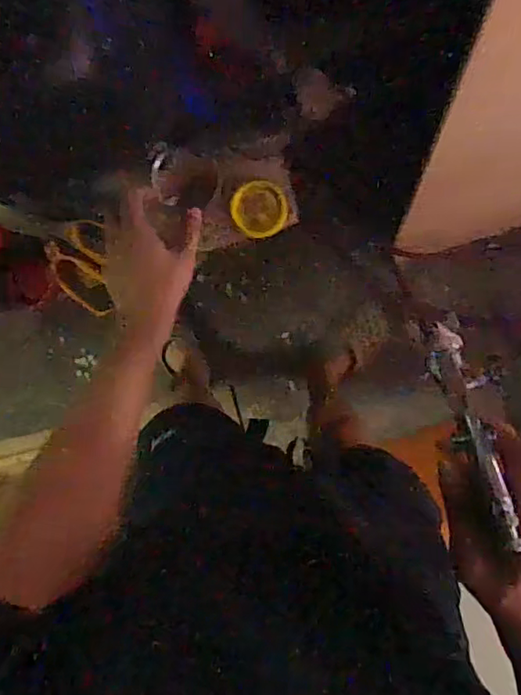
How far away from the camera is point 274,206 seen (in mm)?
616

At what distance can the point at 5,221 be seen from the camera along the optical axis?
64.7cm

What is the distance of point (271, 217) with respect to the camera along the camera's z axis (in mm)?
621

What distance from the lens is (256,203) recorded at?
61.3 centimetres

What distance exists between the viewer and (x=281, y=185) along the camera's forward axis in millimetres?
611

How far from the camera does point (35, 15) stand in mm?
527
